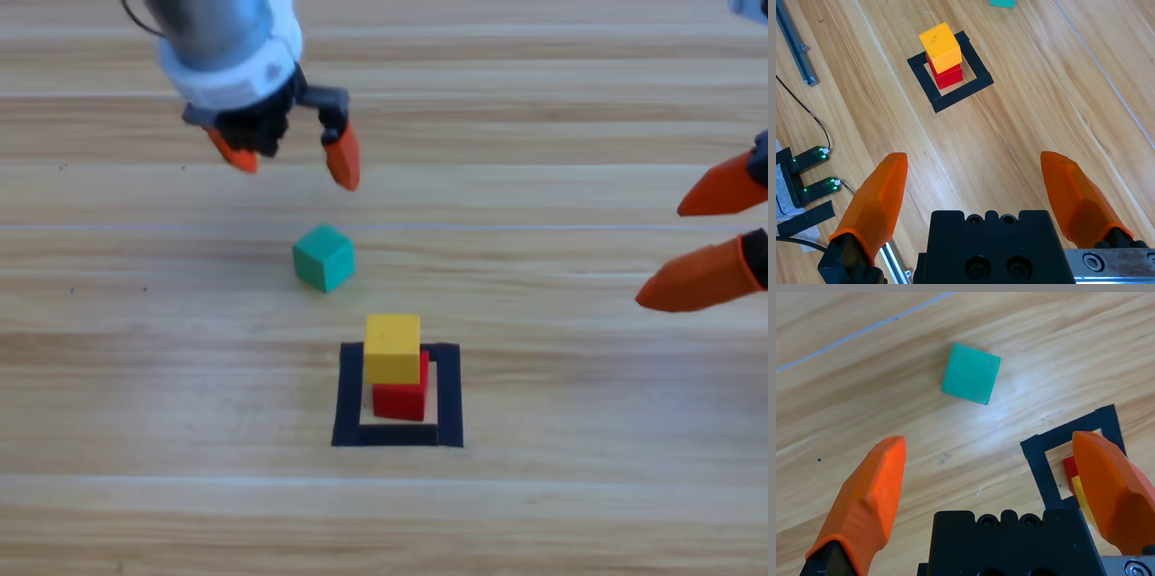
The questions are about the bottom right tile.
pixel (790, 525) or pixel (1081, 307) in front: Pixel (1081, 307).
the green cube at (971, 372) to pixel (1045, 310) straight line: 9.6 cm.
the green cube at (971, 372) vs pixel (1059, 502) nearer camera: The green cube at (971, 372).
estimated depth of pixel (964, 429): 28.0 cm.
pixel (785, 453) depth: 27.7 cm.
